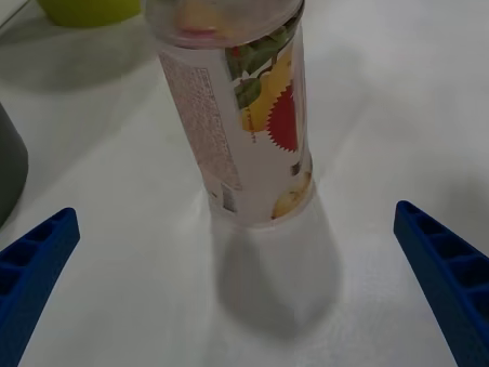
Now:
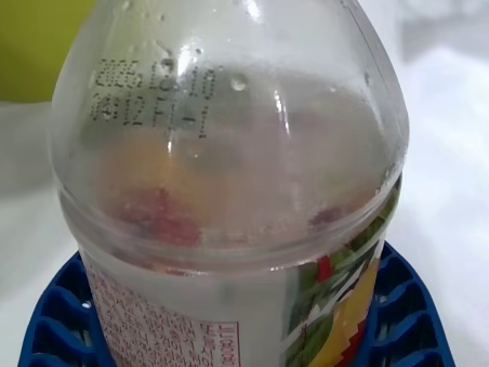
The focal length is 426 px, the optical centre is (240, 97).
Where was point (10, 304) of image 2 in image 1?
[109, 141]
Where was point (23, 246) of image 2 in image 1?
[111, 110]
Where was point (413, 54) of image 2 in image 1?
out of view
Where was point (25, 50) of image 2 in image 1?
out of view
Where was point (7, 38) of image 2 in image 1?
out of view
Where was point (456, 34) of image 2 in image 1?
out of view
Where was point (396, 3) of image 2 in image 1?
out of view
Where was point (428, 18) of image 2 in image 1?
out of view
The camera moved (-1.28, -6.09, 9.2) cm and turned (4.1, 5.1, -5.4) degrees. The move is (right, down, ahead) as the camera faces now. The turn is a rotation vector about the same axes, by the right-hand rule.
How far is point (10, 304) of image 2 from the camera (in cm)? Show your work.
Same point in image 1: (109, 141)
Lens distortion: small
Without the rotation = (109, 141) rotated by (-4.1, -5.1, 5.4) degrees = (60, 159)
Parallax in y = 159 - 304 = -145 px
Pixels from centre = 159 - 97 = 62 px
Depth = (focal length * move down - pixels from centre * move ahead) / parallax = (426 * (-6.09) - 62 * 9.2) / (-145) = (-2594.34 - 570.4) / (-145) = -3164.74 / (-145) = 21.8 cm
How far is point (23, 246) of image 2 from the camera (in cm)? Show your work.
Same point in image 1: (111, 110)
Lens distortion: small
Without the rotation = (111, 110) rotated by (-4.1, -5.1, 5.4) degrees = (66, 127)
Parallax in y = 127 - 246 = -119 px
Pixels from centre = 127 - 97 = 30 px
Depth = (focal length * move down - pixels from centre * move ahead) / parallax = (426 * (-6.09) - 30 * 9.2) / (-119) = (-2594.34 - 276) / (-119) = -2870.34 / (-119) = 24.1 cm
